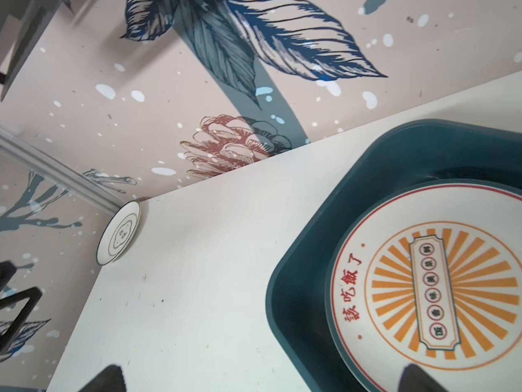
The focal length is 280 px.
L/R of the sunburst plate at (469, 302) w.r.t. gripper: right
gripper approach offset of the sunburst plate at (469, 302): 9.4 cm
